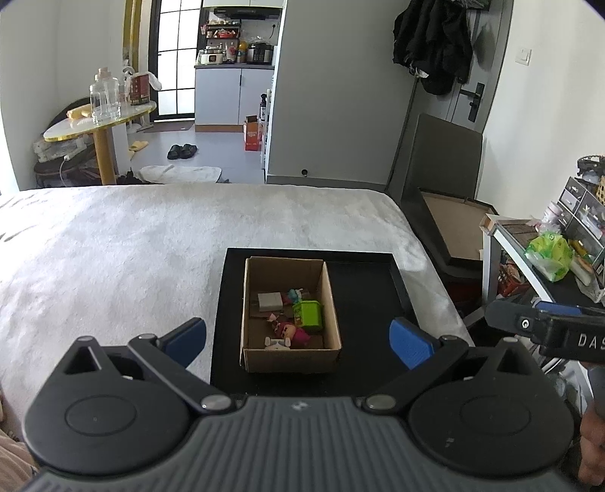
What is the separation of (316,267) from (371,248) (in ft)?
0.91

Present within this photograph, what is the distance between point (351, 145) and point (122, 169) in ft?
5.47

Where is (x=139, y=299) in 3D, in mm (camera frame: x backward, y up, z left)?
(-522, -97, 337)

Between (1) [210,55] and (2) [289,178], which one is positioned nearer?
(2) [289,178]

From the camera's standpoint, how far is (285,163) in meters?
1.85

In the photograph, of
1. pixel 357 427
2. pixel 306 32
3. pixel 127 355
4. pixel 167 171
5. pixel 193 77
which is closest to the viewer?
pixel 357 427

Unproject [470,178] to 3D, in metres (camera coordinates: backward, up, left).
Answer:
(-1.058, 0.333, -0.768)

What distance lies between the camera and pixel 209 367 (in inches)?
17.17

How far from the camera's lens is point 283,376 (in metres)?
0.44

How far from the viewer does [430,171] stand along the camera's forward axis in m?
1.02

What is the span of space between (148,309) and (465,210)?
1083mm

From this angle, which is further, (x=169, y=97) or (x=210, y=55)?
(x=169, y=97)

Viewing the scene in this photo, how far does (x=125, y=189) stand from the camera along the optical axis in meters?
0.86

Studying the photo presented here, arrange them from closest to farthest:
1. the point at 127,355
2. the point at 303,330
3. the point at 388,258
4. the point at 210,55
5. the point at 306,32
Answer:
the point at 127,355 → the point at 303,330 → the point at 388,258 → the point at 306,32 → the point at 210,55

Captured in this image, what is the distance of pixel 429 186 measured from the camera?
104.2cm

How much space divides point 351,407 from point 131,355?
7.0cm

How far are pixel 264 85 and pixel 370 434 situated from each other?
2.96 m

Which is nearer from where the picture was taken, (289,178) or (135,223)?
(135,223)

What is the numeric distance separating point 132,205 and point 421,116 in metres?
1.09

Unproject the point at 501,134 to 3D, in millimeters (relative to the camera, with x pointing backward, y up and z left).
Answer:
(-890, 506, -865)

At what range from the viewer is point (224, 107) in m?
2.56

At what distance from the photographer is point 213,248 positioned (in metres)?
0.68

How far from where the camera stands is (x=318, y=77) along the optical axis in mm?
1476
